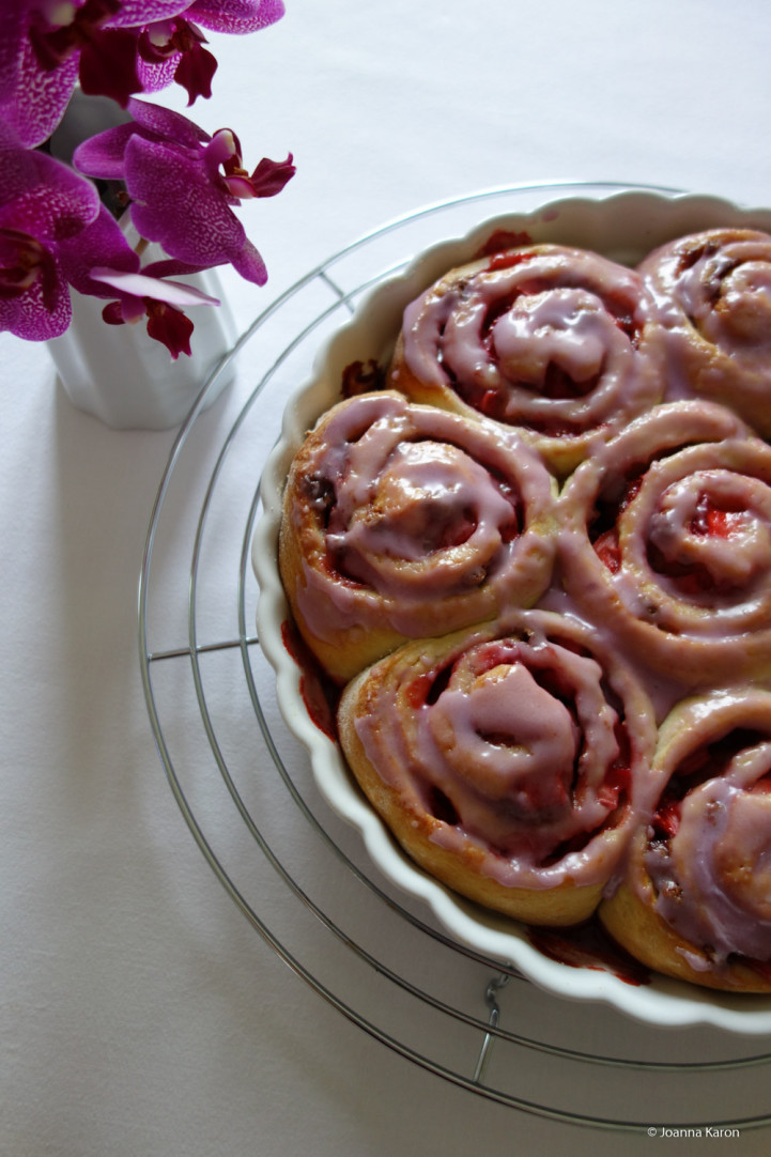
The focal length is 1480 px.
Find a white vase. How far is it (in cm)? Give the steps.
Pixel: (142, 360)
Edges: (59, 379), (233, 341)
Size in the image = √((233 - 59)² + (379 - 341)²) = 178 px
Real size ≈ 6.7 cm
Depth = focal length × real size / size in the image = 1480 × 6.7 / 178 = 55.7 cm
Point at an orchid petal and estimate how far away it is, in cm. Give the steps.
Pixel: (180, 205)
Edges: (127, 145), (229, 260)
Size in the image = √((229 - 127)² + (260 - 145)²) = 154 px
Real size ≈ 4.4 cm
Depth = focal length × real size / size in the image = 1480 × 4.4 / 154 = 42.3 cm
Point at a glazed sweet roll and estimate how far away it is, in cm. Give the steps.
Pixel: (507, 760)
Edges: (382, 661), (620, 852)
Size in the image = √((620 - 382)² + (852 - 661)²) = 305 px
Real size ≈ 9.4 cm
Depth = focal length × real size / size in the image = 1480 × 9.4 / 305 = 45.6 cm
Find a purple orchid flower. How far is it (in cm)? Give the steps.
Pixel: (184, 185)
Edges: (108, 129), (265, 271)
Size in the image = √((265 - 108)² + (271 - 129)²) = 212 px
Real size ≈ 6.1 cm
Depth = focal length × real size / size in the image = 1480 × 6.1 / 212 = 42.6 cm
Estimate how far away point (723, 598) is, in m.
0.470
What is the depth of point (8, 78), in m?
0.374
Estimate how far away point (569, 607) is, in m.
0.478
